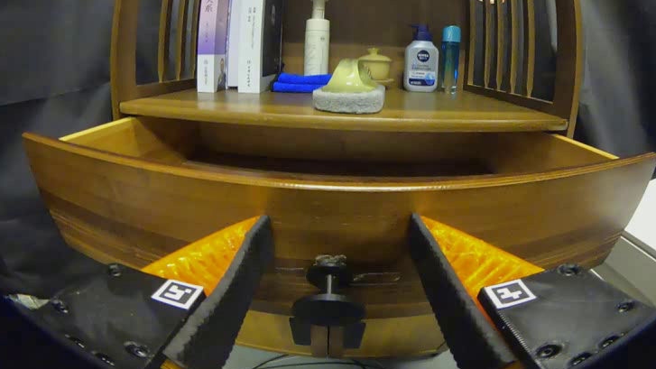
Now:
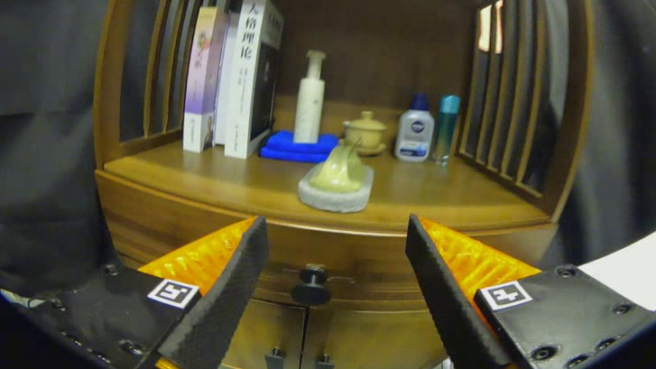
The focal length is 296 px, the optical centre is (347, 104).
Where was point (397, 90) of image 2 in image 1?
[399, 32]
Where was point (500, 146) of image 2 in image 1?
[505, 71]
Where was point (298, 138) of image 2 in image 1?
[308, 72]
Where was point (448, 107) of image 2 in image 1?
[450, 36]
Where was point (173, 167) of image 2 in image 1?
[188, 100]
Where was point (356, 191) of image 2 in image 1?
[370, 91]
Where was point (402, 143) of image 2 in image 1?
[410, 74]
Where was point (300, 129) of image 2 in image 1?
[309, 65]
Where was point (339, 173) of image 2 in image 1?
[352, 77]
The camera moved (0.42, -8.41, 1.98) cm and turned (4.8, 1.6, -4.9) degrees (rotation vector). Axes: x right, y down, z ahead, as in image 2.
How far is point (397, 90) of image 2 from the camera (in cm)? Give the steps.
Match in image 1: (399, 32)
Lens distortion: too large to triangulate
Depth by eye ≈ 59.2 cm
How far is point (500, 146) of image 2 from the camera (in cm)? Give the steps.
Match in image 1: (505, 71)
Lens distortion: too large to triangulate
Depth by eye ≈ 42.9 cm
